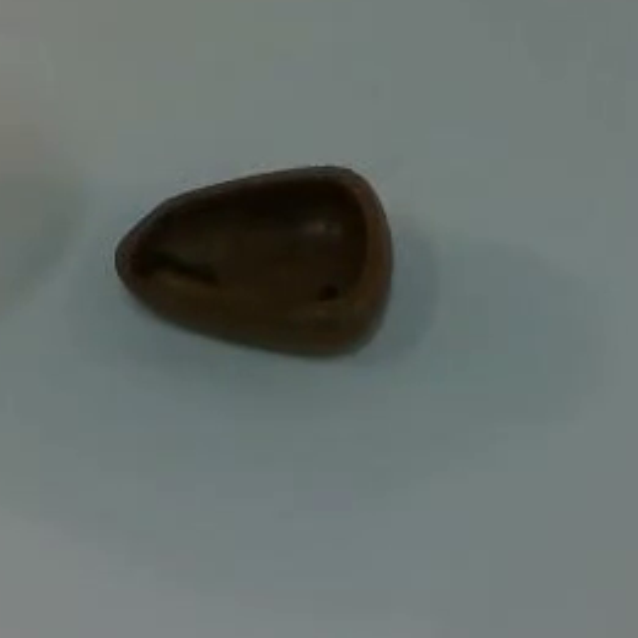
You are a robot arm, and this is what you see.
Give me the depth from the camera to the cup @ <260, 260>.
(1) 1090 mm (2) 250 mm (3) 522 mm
3
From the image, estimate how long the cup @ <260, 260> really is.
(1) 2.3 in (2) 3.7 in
2
